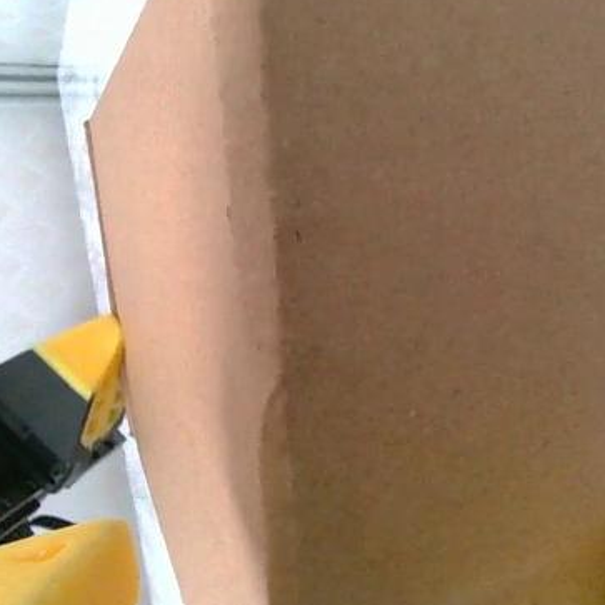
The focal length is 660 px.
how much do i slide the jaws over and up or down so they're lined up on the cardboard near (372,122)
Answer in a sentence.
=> The lateral and vertical move bringing the gripper in line with the cardboard is 0.0 centimetres to the right and 6.0 centimetres up.
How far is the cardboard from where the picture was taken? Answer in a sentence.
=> The cardboard has a depth from the camera of 6.7 centimetres.
